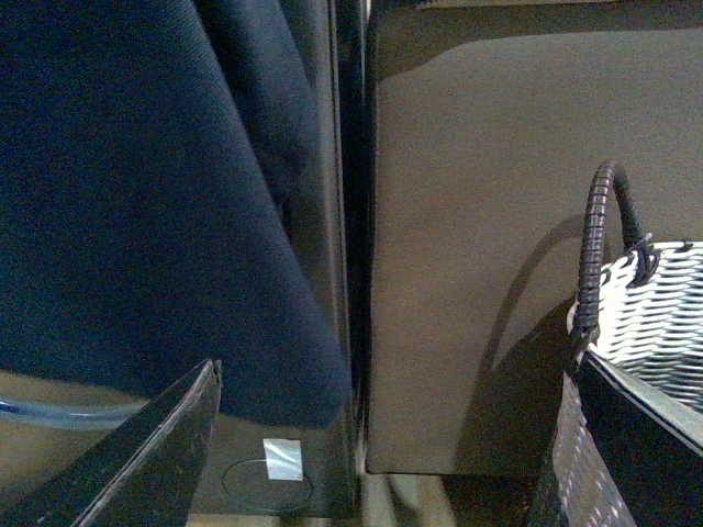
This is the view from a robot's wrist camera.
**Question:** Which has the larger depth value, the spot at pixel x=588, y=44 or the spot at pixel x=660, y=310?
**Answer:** spot at pixel x=660, y=310

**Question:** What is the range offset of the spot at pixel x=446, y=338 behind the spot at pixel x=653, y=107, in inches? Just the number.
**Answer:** 4.3

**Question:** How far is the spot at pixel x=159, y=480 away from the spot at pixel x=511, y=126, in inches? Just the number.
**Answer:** 10.8

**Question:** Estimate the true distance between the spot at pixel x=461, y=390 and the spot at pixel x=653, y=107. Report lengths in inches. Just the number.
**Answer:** 10.5

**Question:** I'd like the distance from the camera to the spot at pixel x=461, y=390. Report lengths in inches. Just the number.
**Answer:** 15.9

